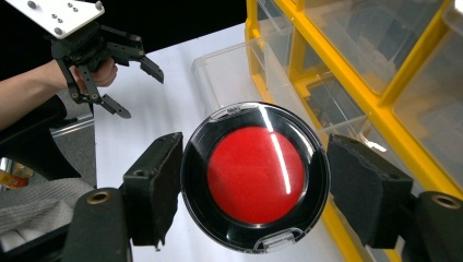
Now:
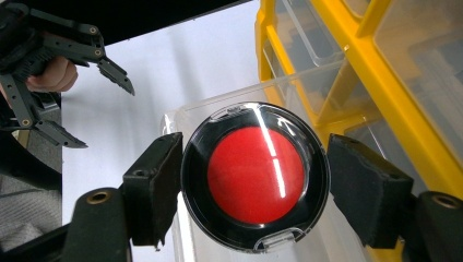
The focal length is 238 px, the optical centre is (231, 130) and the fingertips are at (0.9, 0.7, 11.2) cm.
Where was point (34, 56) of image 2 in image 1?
[99, 55]
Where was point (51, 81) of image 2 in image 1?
[102, 76]
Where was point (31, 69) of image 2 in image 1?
[94, 65]
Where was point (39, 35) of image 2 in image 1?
[105, 41]
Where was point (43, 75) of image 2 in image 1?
[97, 72]
